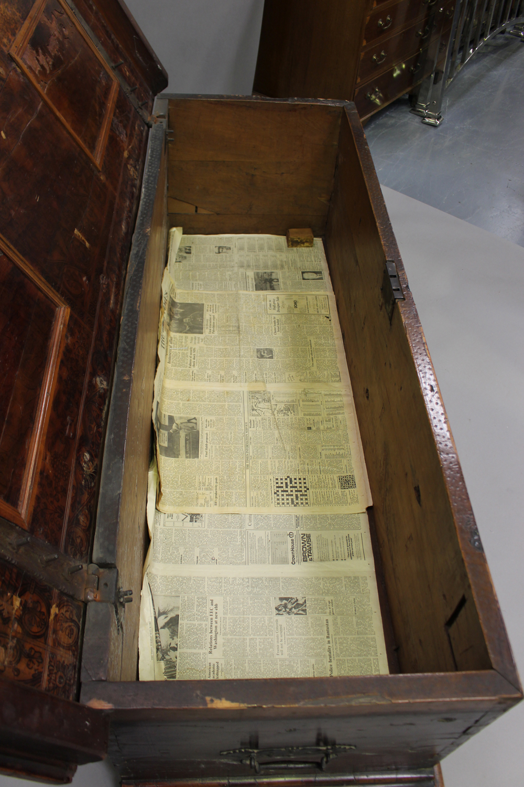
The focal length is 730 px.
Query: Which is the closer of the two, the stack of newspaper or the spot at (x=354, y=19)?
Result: The stack of newspaper
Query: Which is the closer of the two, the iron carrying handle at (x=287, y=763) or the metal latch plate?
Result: The iron carrying handle
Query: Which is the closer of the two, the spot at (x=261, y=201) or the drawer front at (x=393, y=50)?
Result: The spot at (x=261, y=201)
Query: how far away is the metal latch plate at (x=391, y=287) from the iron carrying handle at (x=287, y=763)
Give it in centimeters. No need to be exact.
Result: 78 centimetres
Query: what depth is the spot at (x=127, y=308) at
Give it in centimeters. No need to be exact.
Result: 125 centimetres
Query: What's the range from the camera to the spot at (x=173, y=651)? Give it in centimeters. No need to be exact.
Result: 117 centimetres
